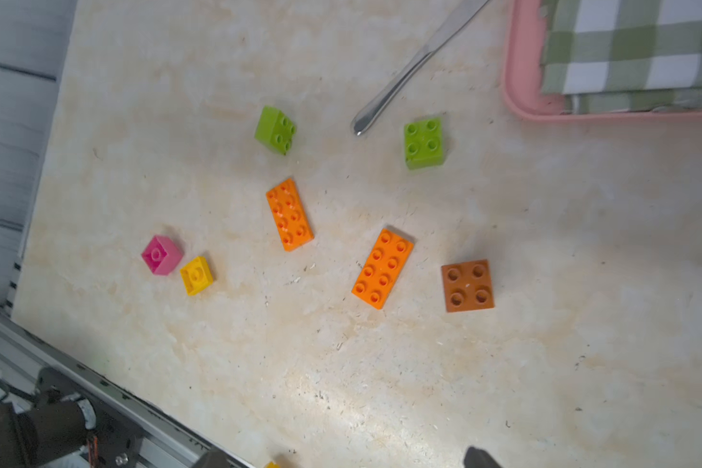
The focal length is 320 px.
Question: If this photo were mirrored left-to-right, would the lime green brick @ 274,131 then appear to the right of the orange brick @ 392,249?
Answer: yes

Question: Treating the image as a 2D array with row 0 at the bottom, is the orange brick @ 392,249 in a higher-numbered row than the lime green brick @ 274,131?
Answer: no

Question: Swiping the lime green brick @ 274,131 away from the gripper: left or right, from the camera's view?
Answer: left

